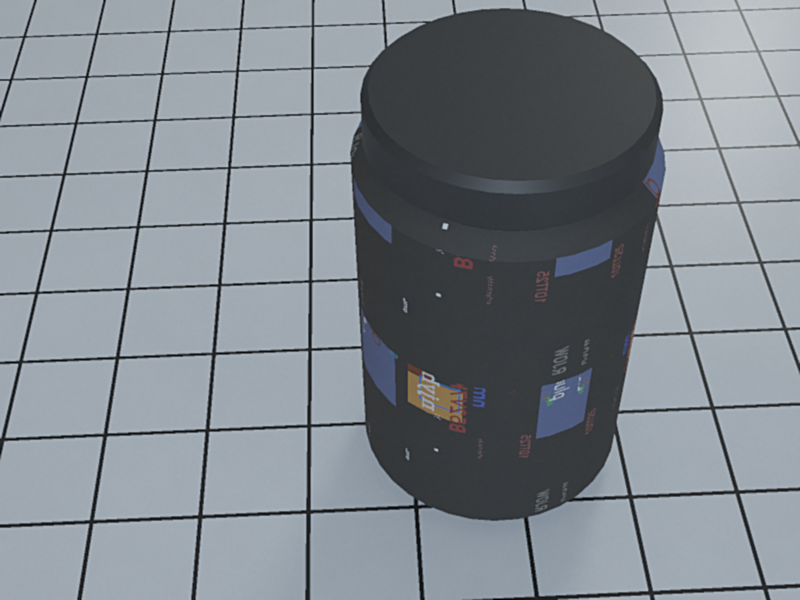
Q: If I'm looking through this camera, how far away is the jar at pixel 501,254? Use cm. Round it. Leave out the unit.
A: 27
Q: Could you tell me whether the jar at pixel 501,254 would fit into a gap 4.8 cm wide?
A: No
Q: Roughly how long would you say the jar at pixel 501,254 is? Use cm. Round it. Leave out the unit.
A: 15
